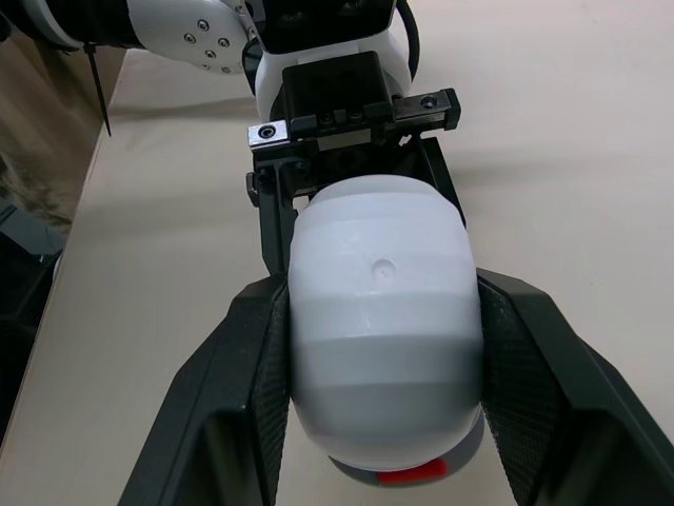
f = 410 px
From where the picture was taken, the white lid at [384, 315] is about 3 inches away.
From the viewpoint of this photo, point [511, 426] is 3 inches away.
The distance separating point [401, 160] and the white lid at [384, 315] is roughly 4 inches.
The distance between the camera and point [268, 364] comes out to 3 inches.
Out of point [45, 167] and point [401, 160], the one further from the camera is point [45, 167].
The distance between the lens and point [99, 183] is 10 inches.
Ranking point [338, 84] and point [521, 349] by depth, the farther comes out as point [338, 84].
